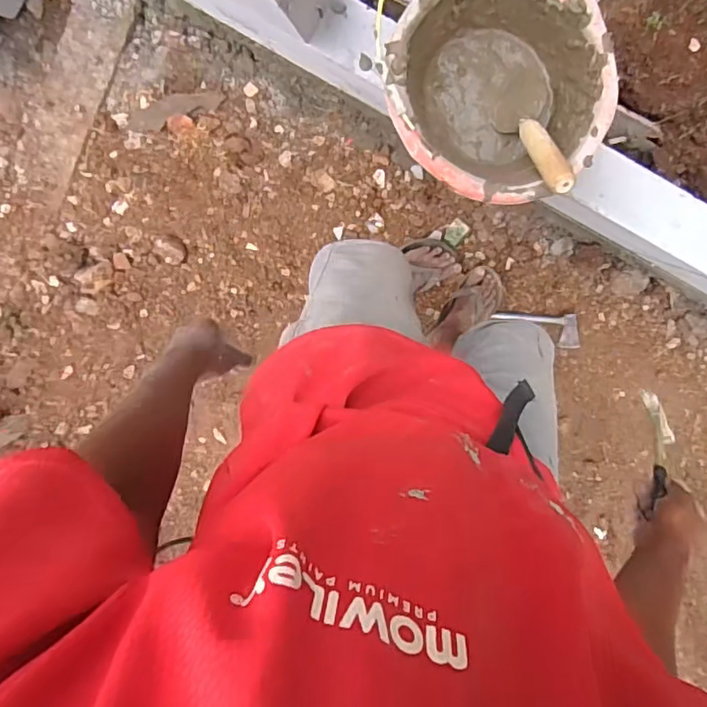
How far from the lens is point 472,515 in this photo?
0.948 ft

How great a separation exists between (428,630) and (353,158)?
125.2cm

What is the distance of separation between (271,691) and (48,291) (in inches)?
61.48

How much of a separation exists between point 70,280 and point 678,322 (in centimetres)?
154.1

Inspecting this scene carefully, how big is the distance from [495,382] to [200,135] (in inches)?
39.02

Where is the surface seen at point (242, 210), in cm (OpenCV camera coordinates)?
(-26.8, -36.3, 139.1)

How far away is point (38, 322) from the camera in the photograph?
1.536 meters

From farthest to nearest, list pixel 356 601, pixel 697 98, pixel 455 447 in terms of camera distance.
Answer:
pixel 697 98
pixel 455 447
pixel 356 601

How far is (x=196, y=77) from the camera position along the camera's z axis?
131.6 centimetres

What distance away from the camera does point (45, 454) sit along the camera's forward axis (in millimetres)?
300

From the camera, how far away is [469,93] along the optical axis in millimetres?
767

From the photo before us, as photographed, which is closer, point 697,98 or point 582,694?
point 582,694

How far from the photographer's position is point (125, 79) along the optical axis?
52.43 inches

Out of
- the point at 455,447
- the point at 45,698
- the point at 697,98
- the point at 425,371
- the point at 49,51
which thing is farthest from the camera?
the point at 49,51

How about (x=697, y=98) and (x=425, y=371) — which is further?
(x=697, y=98)

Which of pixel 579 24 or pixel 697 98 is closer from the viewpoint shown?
pixel 579 24

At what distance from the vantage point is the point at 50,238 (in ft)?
4.802

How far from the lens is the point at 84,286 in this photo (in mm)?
1467

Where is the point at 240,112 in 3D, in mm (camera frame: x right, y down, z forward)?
(-268, -586, 1318)

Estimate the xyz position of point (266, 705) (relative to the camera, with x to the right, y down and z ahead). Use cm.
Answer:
(-2.0, 8.8, 15.9)

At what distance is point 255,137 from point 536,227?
722 millimetres

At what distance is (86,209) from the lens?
145.6 centimetres

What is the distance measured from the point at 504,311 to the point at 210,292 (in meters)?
0.743
